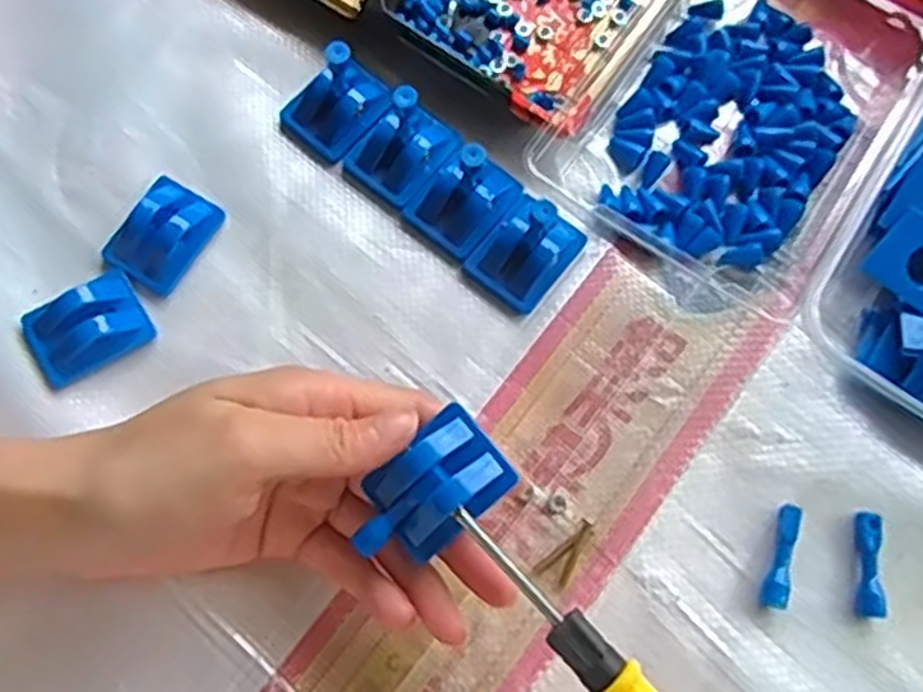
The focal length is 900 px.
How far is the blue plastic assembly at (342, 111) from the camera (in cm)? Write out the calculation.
Edges: (365, 67), (300, 147)
Physical size ~ 4.3 cm
Apparent size = sqrt((365 - 300)**2 + (147 - 67)**2) = 103 px
Depth = focal length * physical size / apparent size = 900 * 4.3 / 103 = 37.6 cm
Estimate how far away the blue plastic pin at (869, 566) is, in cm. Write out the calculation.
Edges: (869, 511), (870, 621)
Physical size ~ 4.0 cm
Apparent size = sqrt((870 - 869)**2 + (621 - 511)**2) = 110 px
Depth = focal length * physical size / apparent size = 900 * 4.0 / 110 = 32.7 cm
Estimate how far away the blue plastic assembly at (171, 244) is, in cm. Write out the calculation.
Edges: (198, 194), (132, 283)
Physical size ~ 4.6 cm
Apparent size = sqrt((198 - 132)**2 + (283 - 194)**2) = 111 px
Depth = focal length * physical size / apparent size = 900 * 4.6 / 111 = 37.3 cm
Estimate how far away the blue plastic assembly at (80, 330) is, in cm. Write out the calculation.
Edges: (31, 358), (139, 300)
Physical size ~ 4.9 cm
Apparent size = sqrt((139 - 31)**2 + (358 - 300)**2) = 123 px
Depth = focal length * physical size / apparent size = 900 * 4.9 / 123 = 35.9 cm
